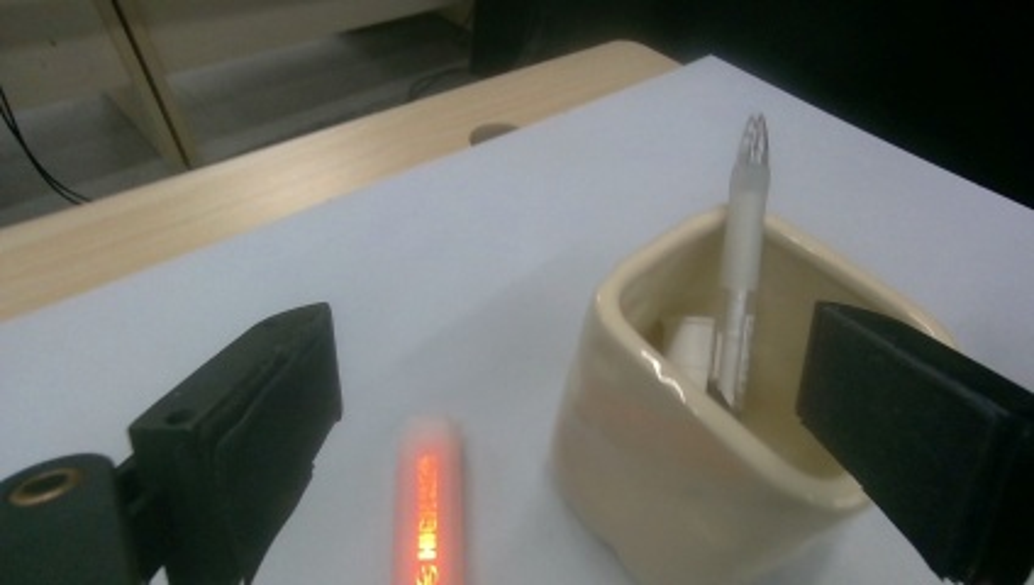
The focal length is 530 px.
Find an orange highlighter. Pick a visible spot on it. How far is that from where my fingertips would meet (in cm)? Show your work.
Where the fingertips would meet: pixel (562, 328), depth ≈ 11.4 cm
Orange highlighter: pixel (427, 476), depth ≈ 19.9 cm
Ahead = object depth − fingertip depth = 19.9 − 11.4 = 8.5 cm
Right of the fingertips ≈ -4.3 cm
Down from the fingertips ≈ 6.1 cm
Straight-line distance = √(ahead² + right² + down²) = √(8.5² + (-4.3)² + 6.1²) = 11.3 cm
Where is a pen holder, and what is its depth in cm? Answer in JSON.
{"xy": [705, 488], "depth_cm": 12.9}
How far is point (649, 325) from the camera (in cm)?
18.3
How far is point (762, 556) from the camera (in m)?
0.135
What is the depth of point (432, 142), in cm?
40.8
